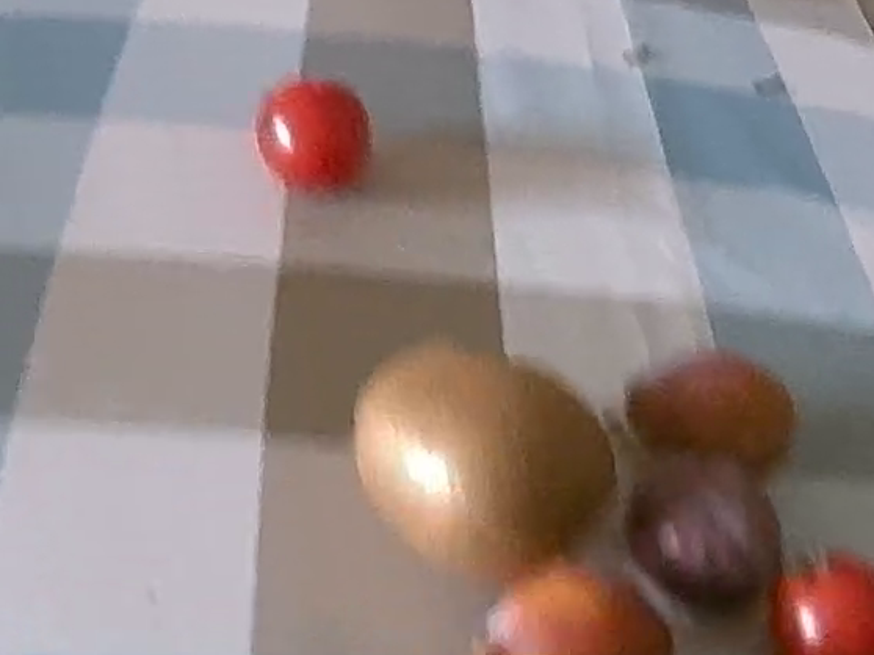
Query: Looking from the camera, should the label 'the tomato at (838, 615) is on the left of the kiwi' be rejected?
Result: Yes
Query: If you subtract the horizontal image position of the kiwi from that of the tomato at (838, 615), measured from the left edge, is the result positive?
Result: Yes
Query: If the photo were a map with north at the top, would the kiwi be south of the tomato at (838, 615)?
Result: No
